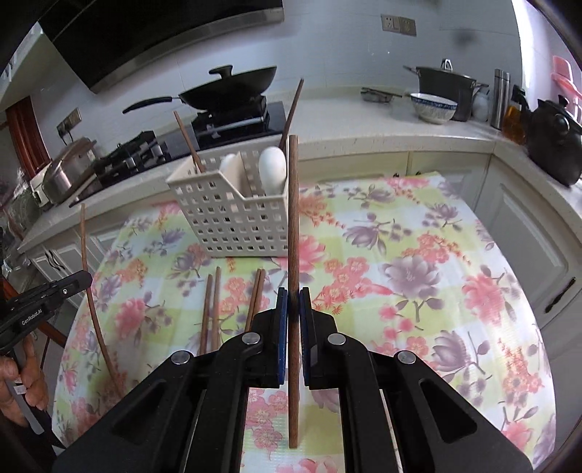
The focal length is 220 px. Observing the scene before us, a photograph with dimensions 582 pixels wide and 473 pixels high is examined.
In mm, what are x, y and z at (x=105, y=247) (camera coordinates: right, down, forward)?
(-640, 24, 573)

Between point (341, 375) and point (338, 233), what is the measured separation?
0.288 m

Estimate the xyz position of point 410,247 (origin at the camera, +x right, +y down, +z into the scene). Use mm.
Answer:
(173, 10, 299)

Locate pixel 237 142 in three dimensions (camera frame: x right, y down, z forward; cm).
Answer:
(-12.3, -21.8, 45.6)

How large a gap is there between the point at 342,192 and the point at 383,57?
2.669ft

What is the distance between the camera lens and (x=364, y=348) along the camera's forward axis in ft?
0.240

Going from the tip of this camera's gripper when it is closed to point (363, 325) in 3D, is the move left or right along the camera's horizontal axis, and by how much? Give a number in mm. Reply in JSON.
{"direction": "right", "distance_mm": 79}

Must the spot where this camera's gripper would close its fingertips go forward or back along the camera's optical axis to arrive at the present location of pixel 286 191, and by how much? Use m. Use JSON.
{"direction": "forward", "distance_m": 0.118}

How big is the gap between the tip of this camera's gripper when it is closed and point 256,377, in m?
0.064

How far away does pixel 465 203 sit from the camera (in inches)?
13.69

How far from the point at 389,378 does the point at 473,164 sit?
659 millimetres

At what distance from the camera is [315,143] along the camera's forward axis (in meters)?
0.395

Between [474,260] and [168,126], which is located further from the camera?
[168,126]

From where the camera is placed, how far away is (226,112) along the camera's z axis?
1.755 ft

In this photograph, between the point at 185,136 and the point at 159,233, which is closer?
the point at 185,136

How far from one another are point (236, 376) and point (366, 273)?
248 millimetres

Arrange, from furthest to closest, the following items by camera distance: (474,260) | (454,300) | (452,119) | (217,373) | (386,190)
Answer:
(452,119) > (386,190) > (474,260) > (454,300) > (217,373)

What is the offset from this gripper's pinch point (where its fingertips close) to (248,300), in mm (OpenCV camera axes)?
(-58, 41, 150)

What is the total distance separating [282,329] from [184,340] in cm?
22.5

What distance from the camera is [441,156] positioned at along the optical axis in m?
0.431

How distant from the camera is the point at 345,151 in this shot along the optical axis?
0.408 m

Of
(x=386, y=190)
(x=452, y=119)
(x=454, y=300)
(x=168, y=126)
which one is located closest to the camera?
(x=454, y=300)

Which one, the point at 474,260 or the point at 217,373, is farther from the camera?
the point at 474,260

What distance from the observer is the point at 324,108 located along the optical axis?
23.72 inches

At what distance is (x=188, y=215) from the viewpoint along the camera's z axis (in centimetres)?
28.1

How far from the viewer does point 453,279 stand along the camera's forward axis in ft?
0.804

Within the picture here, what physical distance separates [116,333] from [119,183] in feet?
1.369
